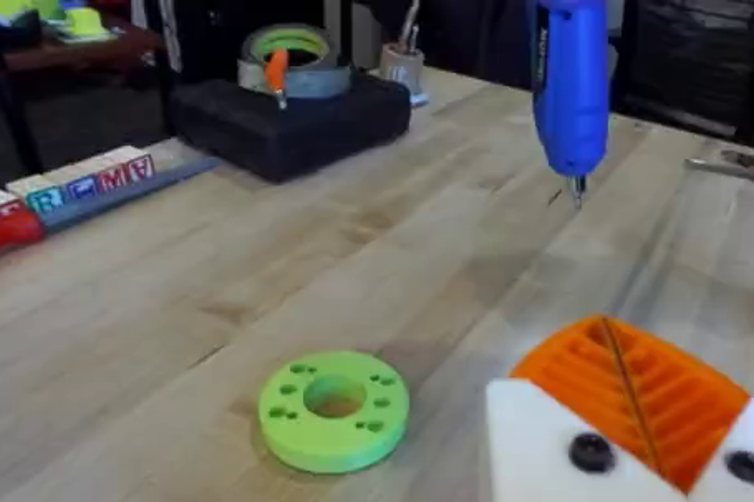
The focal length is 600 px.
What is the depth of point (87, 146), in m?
2.605
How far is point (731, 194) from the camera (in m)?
0.726
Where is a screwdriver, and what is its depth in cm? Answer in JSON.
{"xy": [570, 83], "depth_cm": 33.1}
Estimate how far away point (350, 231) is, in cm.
56.9
